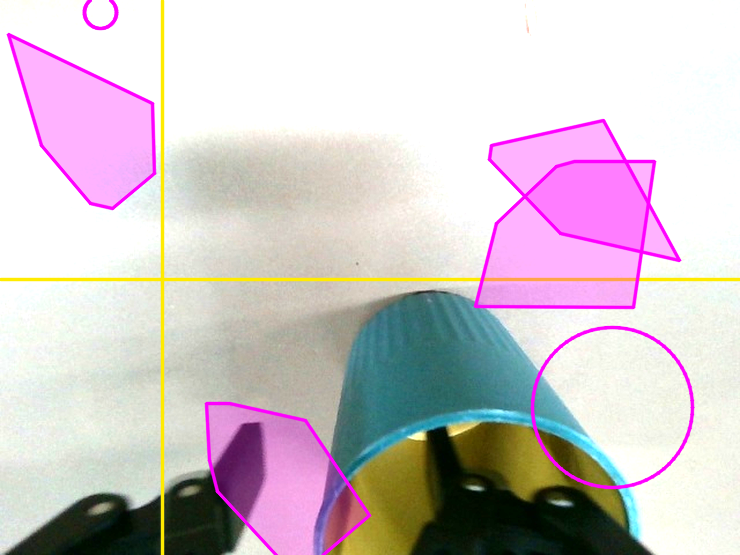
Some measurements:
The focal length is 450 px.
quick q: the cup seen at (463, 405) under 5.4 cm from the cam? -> Nope.
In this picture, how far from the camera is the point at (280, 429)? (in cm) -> 20.3
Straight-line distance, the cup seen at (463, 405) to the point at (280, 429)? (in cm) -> 12.3
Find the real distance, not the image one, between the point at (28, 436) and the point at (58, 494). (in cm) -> 3.3
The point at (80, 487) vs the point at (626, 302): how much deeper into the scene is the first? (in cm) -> 3.1
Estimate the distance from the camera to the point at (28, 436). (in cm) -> 20.7
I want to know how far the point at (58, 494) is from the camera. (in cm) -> 21.6
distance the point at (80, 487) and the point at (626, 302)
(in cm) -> 26.5
